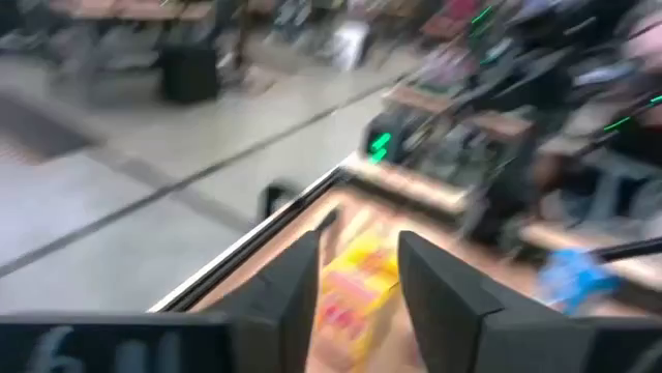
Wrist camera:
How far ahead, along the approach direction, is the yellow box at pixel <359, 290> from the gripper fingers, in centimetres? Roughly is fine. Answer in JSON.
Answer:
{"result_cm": 19}
